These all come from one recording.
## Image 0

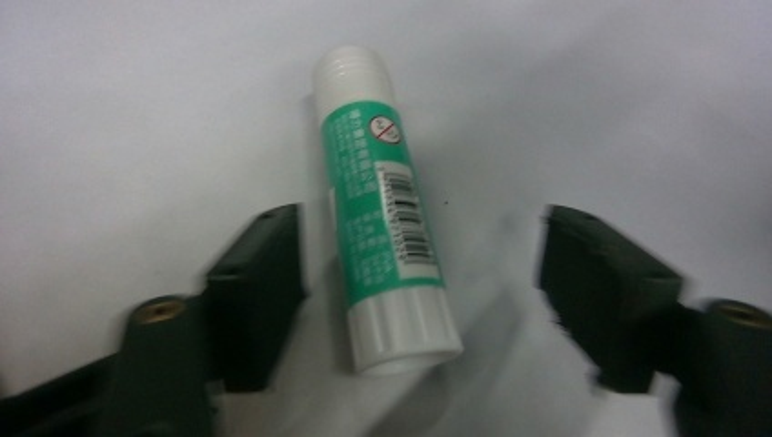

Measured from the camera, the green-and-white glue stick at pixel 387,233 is 94 mm away.
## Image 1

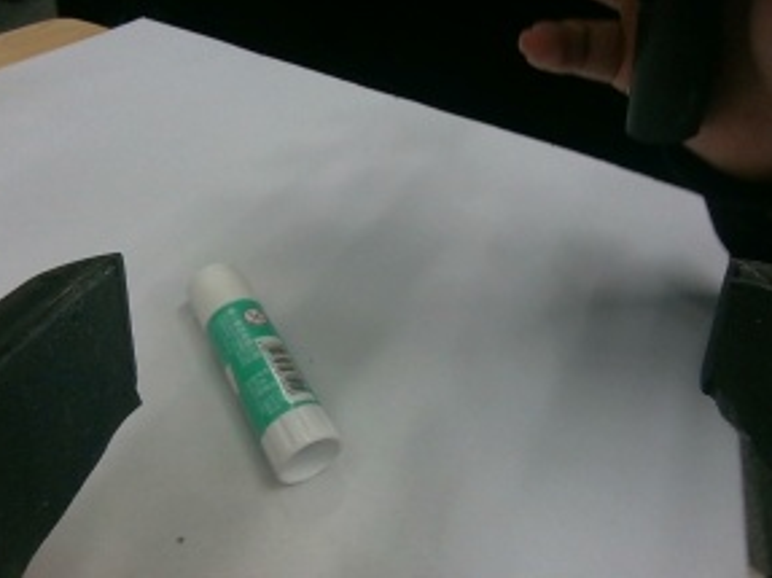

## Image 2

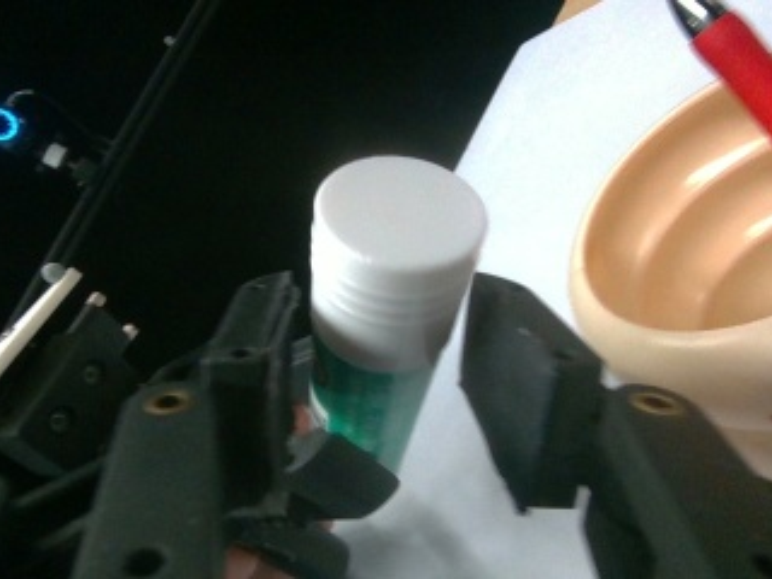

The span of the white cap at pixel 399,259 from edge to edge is 25 mm.
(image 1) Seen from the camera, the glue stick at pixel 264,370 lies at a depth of 212 mm.
